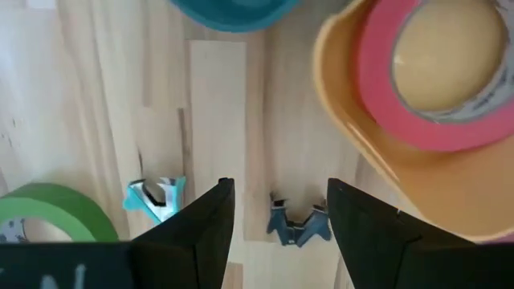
Measured at the fingertips, my distance to the pink tape roll located at 418,88 is 14 centimeters.
Measured at the fingertips, my distance to the dark blue staple remover located at 299,226 is 13 centimeters.
